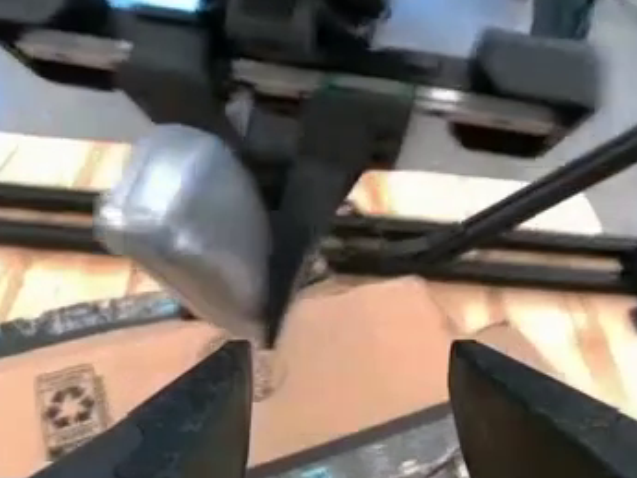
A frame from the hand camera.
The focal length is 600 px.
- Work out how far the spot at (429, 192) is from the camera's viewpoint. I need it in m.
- roughly 0.691 m
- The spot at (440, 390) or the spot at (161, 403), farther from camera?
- the spot at (440, 390)
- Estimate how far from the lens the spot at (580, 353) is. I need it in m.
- roughly 0.534 m
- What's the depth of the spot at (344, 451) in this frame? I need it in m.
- roughly 0.319 m
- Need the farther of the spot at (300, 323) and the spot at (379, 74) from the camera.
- the spot at (300, 323)
